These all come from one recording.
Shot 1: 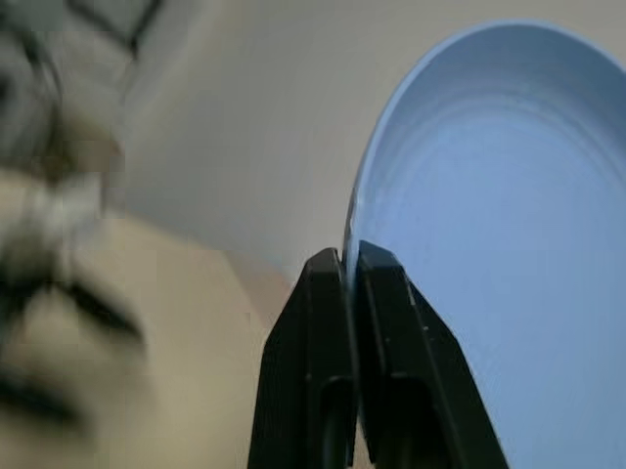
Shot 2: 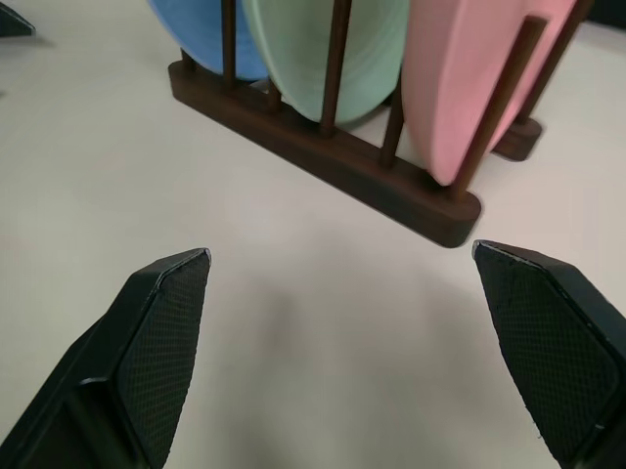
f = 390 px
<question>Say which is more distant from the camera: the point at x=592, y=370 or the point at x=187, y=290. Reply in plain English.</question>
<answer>Seen from the camera, of the point at x=592, y=370 and the point at x=187, y=290 the further one is the point at x=187, y=290.</answer>
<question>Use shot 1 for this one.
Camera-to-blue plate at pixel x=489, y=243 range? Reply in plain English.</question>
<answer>The blue plate at pixel x=489, y=243 is at a depth of 12.6 cm.</answer>
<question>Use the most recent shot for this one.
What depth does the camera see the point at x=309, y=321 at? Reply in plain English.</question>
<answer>The camera depth at the point at x=309, y=321 is 15.3 cm.</answer>
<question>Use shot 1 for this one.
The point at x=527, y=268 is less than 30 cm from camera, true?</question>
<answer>Yes</answer>
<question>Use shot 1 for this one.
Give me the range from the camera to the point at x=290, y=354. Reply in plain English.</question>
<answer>The depth of the point at x=290, y=354 is 6.5 cm.</answer>
